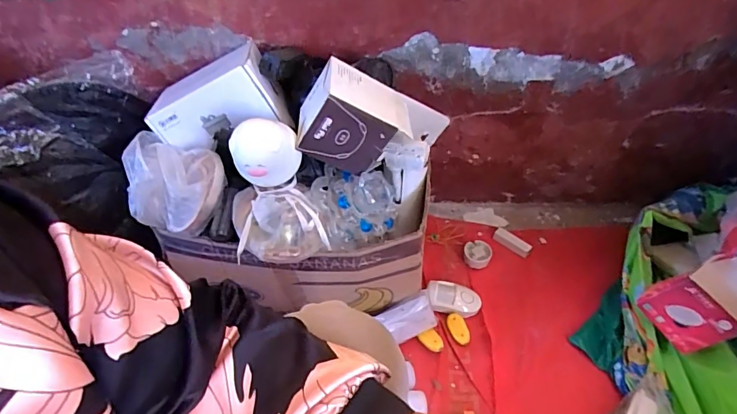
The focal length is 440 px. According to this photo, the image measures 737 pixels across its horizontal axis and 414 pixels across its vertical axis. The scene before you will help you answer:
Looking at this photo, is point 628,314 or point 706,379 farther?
point 628,314

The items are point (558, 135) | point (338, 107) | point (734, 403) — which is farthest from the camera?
point (558, 135)

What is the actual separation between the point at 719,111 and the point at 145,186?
1035mm

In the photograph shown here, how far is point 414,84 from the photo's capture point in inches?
31.80

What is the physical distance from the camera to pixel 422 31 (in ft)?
2.43

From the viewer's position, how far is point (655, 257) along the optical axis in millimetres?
882

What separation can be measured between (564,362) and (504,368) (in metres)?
0.11

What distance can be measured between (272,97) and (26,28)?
1.713 feet

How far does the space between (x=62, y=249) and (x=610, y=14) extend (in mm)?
795

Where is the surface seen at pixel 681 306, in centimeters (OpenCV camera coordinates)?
(47.6, 15.2, 67.2)

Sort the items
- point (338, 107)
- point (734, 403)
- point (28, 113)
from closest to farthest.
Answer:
point (338, 107), point (734, 403), point (28, 113)

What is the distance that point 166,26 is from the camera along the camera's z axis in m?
0.80

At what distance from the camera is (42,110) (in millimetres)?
733

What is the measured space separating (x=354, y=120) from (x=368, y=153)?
60 millimetres

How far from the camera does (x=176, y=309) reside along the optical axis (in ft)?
0.83

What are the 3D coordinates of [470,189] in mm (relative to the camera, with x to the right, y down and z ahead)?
(234, -41, 1018)

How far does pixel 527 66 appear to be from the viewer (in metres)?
0.78

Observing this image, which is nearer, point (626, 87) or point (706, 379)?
point (706, 379)

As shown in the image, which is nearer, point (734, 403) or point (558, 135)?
point (734, 403)

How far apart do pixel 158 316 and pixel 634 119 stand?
2.974 ft

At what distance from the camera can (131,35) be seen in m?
0.83

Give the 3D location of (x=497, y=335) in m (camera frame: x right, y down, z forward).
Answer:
(0.244, 0.243, 0.836)

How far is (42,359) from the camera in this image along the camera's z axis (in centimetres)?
16.2
